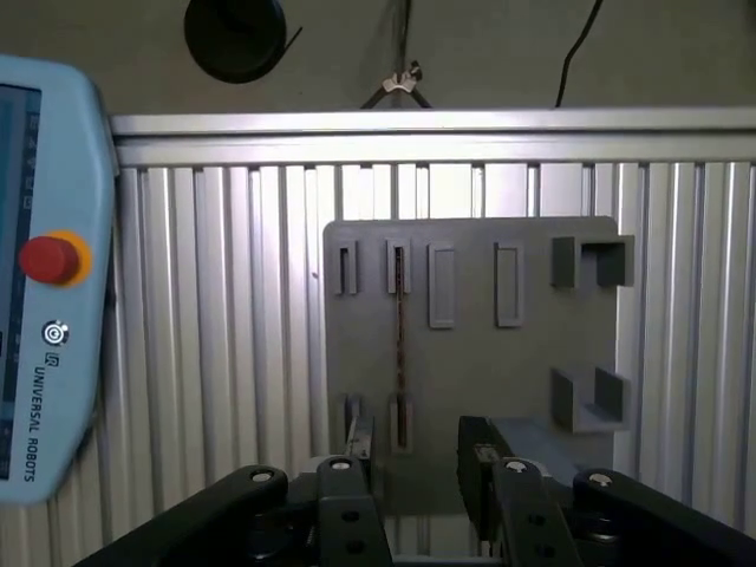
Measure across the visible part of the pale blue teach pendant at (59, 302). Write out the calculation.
Physical size ≈ 27.9 cm
Endpoints: (59, 64), (59, 486)
Size in pixels = 486 − 64 = 422 px
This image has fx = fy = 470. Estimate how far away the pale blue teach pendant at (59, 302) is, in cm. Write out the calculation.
Distance = focal length × physical size / size in pixels = 470 × 27.9 / 422 = 31.1 cm
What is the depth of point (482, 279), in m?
0.326
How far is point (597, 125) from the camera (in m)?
0.327
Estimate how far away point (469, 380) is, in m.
0.333
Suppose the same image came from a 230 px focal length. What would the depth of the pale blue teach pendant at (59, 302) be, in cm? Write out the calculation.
Distance = focal length × physical size / size in pixels = 230 × 27.9 / 422 = 15.2 cm
